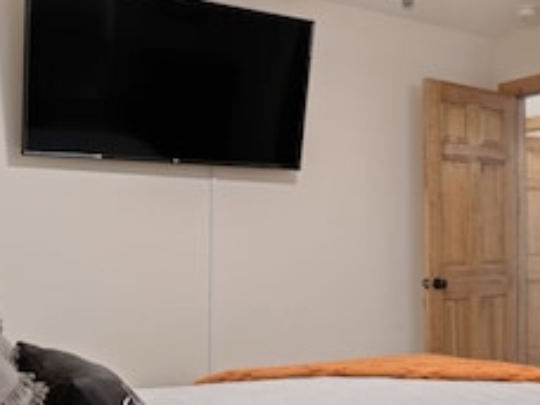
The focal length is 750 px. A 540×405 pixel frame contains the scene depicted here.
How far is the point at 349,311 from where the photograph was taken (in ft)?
13.5

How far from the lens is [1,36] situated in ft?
11.2

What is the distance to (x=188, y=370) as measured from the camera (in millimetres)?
3684

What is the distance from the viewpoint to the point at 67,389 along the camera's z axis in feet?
3.77

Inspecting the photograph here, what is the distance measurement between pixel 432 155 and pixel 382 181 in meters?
0.33

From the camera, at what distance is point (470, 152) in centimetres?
433

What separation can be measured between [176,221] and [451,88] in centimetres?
172

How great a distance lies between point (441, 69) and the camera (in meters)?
4.53

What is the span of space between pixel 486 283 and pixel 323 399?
2.77 m

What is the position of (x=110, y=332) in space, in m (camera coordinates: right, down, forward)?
(-0.70, 0.60, 3.52)

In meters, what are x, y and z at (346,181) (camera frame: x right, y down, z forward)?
(0.44, -0.11, 4.17)

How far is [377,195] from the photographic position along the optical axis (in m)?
4.25

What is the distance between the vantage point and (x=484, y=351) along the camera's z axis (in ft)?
14.2

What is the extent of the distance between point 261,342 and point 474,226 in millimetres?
1451

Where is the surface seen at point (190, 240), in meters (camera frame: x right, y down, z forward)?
(-0.36, 0.19, 3.75)

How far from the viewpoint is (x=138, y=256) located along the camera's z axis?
3.62 metres
